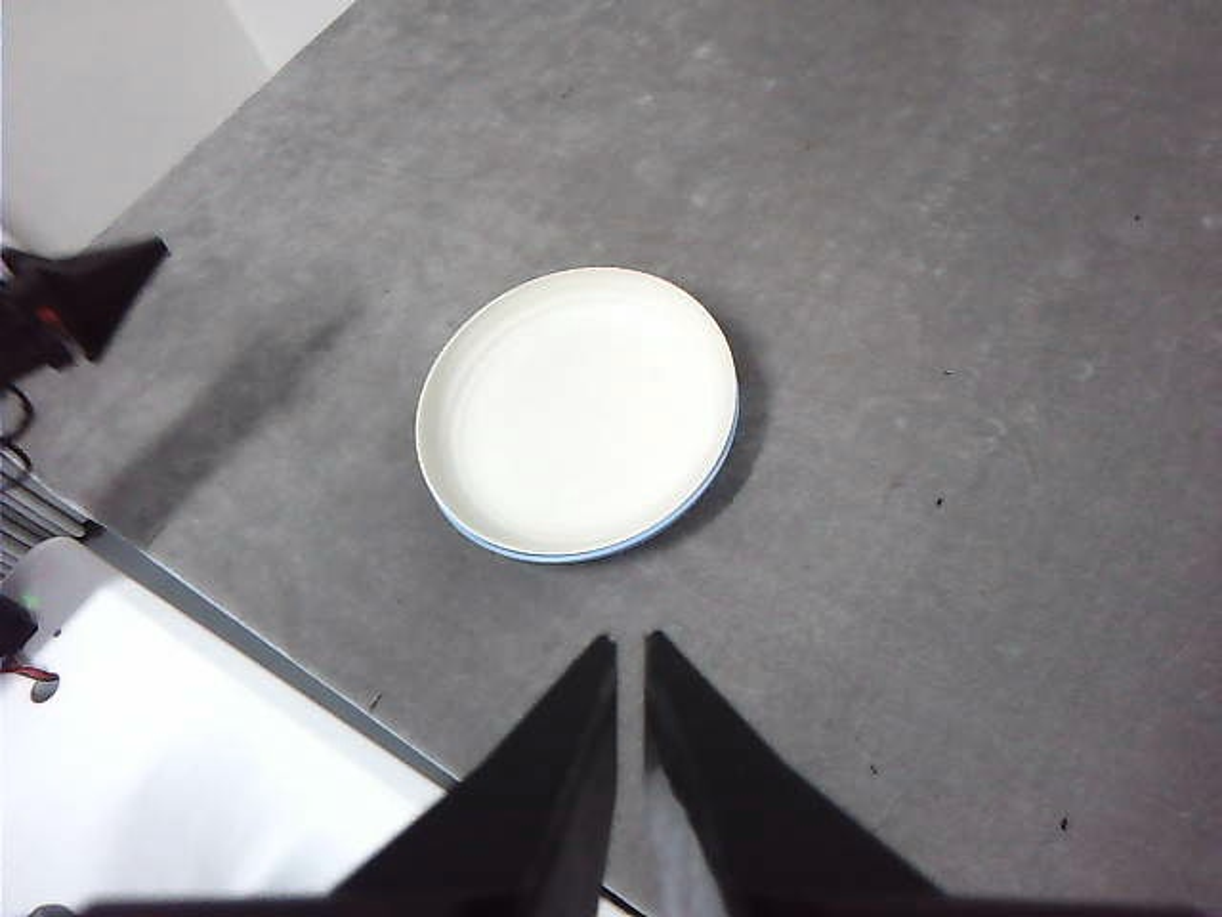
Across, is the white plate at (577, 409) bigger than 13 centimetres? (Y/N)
Y

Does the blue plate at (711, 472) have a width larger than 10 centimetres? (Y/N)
Y

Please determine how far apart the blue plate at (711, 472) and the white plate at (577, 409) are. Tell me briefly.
Somewhere around 10.9 centimetres.

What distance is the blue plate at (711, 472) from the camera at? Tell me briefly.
Roughly 48.3 centimetres from the viewpoint.

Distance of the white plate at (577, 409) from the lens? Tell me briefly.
Depth: 54.8 centimetres.

